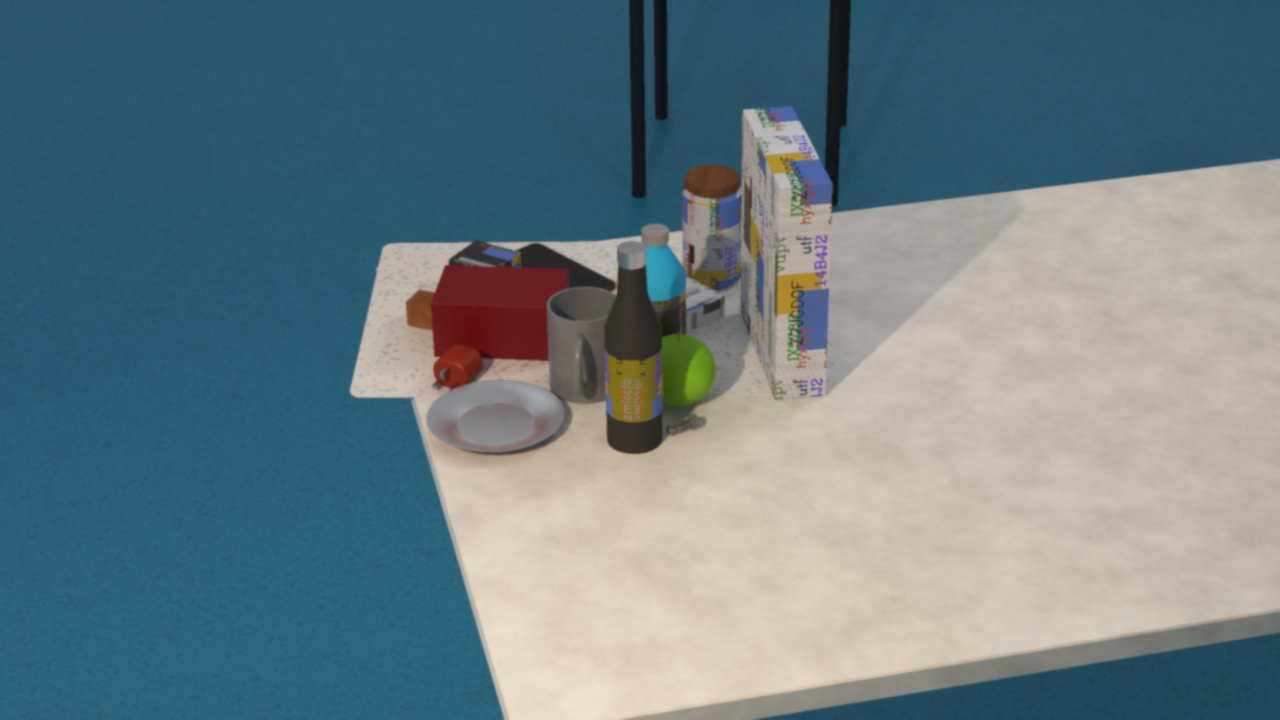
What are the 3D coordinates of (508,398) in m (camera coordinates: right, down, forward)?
(-0.145, 0.042, 2.473)

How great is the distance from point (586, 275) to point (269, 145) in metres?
2.13

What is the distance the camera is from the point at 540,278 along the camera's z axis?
2.58 metres

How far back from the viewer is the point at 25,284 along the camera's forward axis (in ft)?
13.69

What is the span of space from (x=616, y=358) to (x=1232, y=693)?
1.22m

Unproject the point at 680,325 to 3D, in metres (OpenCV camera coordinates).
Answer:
(0.045, -0.038, 2.492)

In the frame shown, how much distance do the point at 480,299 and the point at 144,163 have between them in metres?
2.27

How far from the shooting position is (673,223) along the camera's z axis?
14.294 feet

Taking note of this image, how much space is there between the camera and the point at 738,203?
2.65 m

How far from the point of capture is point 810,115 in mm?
4790

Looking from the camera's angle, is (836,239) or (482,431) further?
(836,239)

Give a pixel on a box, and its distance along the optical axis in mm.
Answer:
(785, 251), 2384 mm

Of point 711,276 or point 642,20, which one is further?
point 642,20

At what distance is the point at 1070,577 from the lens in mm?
2184

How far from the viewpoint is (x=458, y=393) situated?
247.2cm

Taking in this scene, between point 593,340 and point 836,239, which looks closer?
point 593,340

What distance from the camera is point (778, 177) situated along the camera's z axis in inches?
93.14

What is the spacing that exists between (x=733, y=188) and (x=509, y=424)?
0.42 metres

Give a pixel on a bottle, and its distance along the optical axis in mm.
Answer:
[633, 359], 2327 mm
